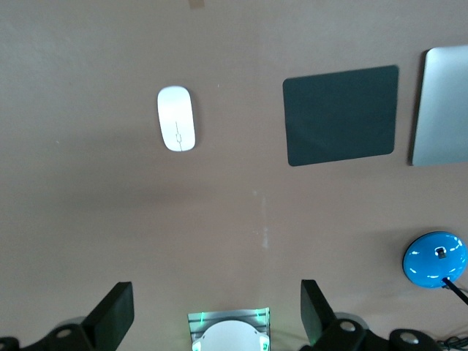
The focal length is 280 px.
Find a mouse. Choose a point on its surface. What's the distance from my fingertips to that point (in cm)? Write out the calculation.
Where the fingertips would meet: pixel (218, 285), depth ≈ 16.4 cm
Mouse: pixel (174, 102), depth ≈ 48.8 cm
Ahead = object depth - fingertip depth = 48.8 - 16.4 = 32.4 cm
Right of the fingertips ≈ -9.6 cm
Down from the fingertips ≈ -19.3 cm
Straight-line distance = √(ahead² + right² + down²) = √(32.4² + (-9.6)² + (-19.3)²) = 38.9 cm
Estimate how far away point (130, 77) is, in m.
0.477
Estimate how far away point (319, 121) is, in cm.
51.8
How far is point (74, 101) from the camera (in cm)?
48.6
